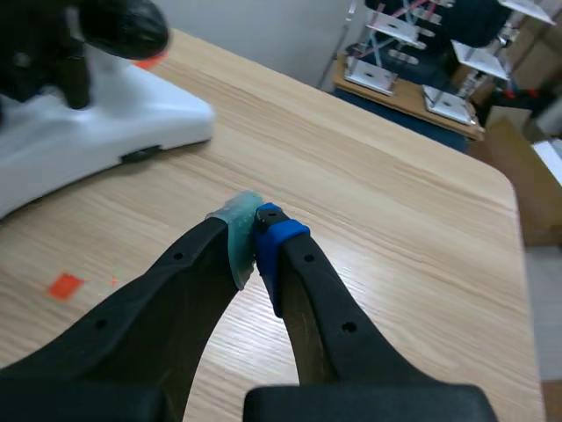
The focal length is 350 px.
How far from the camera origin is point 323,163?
42.7cm

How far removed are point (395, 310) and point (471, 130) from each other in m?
0.923

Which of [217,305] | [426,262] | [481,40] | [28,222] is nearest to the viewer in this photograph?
[217,305]

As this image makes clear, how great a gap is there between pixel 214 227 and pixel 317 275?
0.038 m

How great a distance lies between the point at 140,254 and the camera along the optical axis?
300 mm

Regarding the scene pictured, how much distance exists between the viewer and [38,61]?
0.785 feet

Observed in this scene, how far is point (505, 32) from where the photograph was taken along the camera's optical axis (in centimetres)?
110.7

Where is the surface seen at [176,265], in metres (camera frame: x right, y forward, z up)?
(-0.027, 0.086, -0.014)

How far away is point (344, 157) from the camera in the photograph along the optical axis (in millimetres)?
443

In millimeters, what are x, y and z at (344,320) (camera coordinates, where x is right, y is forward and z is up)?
(12, 68, -22)

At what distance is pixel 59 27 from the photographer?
0.721 ft

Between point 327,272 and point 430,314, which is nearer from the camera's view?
point 327,272

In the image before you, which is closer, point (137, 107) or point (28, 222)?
point (28, 222)

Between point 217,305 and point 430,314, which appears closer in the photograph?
point 217,305

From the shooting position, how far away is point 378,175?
17.35 inches

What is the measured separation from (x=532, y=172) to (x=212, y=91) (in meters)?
1.471

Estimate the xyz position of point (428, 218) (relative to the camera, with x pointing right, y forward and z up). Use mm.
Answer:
(175, 421, -11)

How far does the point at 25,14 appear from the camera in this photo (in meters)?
0.205

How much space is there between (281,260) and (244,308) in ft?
0.688

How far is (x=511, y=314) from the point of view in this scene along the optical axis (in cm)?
37.1

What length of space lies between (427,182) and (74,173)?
40.8 cm

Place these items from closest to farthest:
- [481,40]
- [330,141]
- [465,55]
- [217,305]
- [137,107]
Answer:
[217,305] < [137,107] < [330,141] < [465,55] < [481,40]

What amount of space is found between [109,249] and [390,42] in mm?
1104
